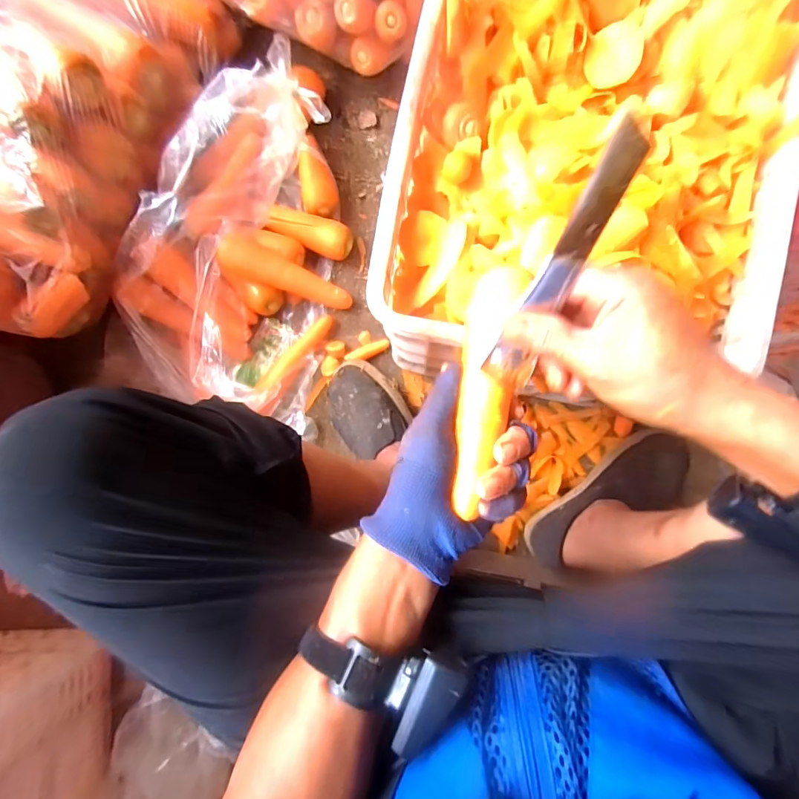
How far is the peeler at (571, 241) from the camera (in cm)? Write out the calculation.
Edge pixels: (643, 124), (501, 379)
Physical size ~ 17.9 cm
Size in the image = sqrt((643 - 501)**2 + (379 - 124)**2) = 292 px
Focal length ~ 430 px
Distance = focal length * physical size / size in the image = 430 * 17.9 / 292 = 26.4 cm
